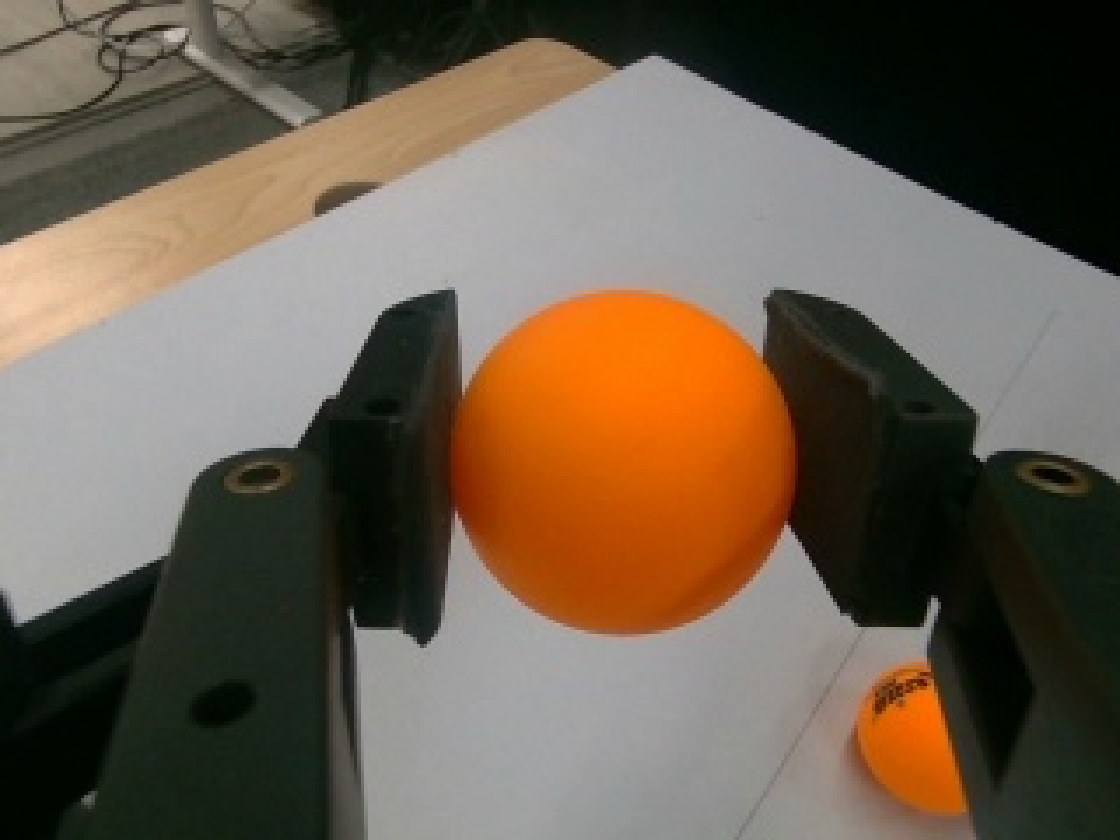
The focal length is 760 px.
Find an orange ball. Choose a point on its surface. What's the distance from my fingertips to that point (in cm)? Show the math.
Where the fingertips would meet: at (596, 387), depth: about 10.8 cm
Orange ball: at (621, 449), depth: about 8.6 cm
Forward = object depth - fingertip depth = 8.6 - 10.8 = -2.2 cm
Right of the fingertips: about 0.2 cm
Down from the fingertips: about 0.8 cm
Straight-line distance = sqrt(forward^2 + right^2 + down^2) = sqrt((-2.2)^2 + 0.2^2 + 0.8^2) = 2.3 cm
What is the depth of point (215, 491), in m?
0.073
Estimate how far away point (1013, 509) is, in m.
0.071
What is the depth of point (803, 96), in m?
1.229
